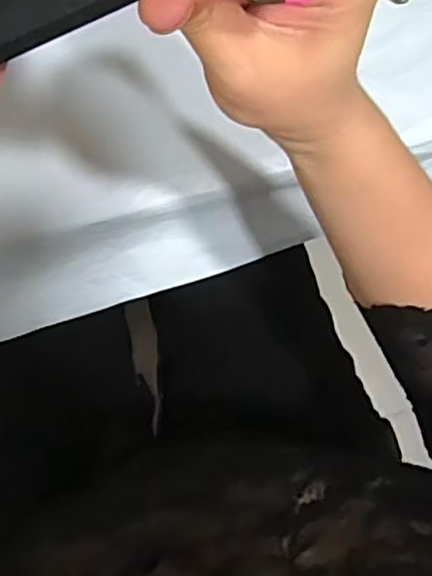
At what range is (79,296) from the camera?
0.540 metres

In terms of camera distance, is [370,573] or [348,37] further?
[370,573]

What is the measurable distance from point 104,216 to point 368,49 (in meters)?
0.253

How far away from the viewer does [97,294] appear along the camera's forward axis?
54.5 cm

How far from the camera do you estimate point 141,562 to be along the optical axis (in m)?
0.305

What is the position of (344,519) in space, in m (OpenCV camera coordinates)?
(0.056, 0.097, 0.318)

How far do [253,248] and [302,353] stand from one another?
0.307ft

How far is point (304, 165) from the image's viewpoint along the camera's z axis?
0.288 m

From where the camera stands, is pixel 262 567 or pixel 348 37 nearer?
pixel 348 37

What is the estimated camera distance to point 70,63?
1.604 feet

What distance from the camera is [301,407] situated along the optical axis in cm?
57.3

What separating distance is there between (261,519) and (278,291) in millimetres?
251

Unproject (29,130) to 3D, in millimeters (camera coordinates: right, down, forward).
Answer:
(-142, -120, 489)

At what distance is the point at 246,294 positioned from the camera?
56.6 cm

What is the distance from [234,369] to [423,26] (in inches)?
13.03

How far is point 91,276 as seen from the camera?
1.754 ft

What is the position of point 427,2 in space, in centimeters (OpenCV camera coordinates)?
(17.2, -23.0, 50.3)

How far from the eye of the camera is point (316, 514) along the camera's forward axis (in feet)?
1.066

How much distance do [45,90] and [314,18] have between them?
0.336 meters

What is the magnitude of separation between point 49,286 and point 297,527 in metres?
0.281
